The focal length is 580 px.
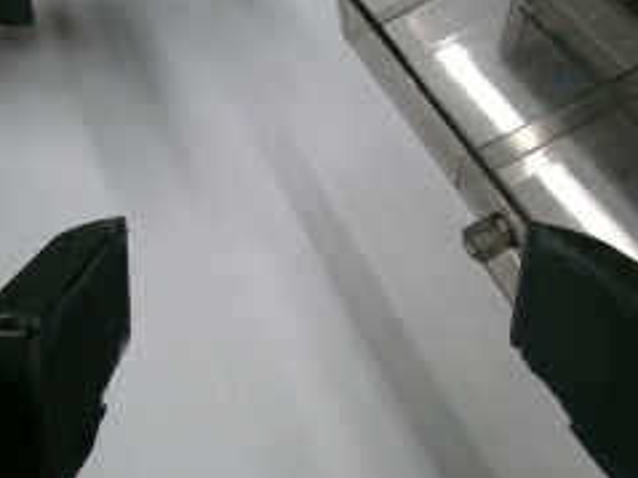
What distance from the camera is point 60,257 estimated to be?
0.079 meters

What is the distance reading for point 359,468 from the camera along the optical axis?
0.211m

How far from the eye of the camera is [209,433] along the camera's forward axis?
22.2 centimetres

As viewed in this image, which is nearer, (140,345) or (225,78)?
(140,345)

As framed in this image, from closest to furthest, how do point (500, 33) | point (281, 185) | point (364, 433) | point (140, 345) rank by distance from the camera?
point (364, 433), point (140, 345), point (281, 185), point (500, 33)

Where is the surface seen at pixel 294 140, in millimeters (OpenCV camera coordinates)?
(-12, -48, 278)

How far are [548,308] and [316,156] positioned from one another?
19.0 cm

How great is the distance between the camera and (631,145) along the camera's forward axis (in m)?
0.230

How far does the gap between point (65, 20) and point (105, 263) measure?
12.38 inches

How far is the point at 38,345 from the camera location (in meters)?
0.062

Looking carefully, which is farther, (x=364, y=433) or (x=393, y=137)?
(x=393, y=137)

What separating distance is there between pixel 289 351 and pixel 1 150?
193 millimetres

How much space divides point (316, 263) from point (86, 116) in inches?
6.06

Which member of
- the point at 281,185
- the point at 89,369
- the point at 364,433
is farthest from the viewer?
the point at 281,185

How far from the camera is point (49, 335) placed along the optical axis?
0.212 feet

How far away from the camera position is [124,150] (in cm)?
28.7

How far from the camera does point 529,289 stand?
3.82 inches

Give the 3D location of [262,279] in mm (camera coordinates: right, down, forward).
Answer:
(-24, 17, 248)

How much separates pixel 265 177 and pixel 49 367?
0.211 meters

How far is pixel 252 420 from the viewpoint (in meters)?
0.222

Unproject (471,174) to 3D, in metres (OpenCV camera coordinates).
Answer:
(0.041, -0.018, 0.163)

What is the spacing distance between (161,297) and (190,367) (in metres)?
0.034
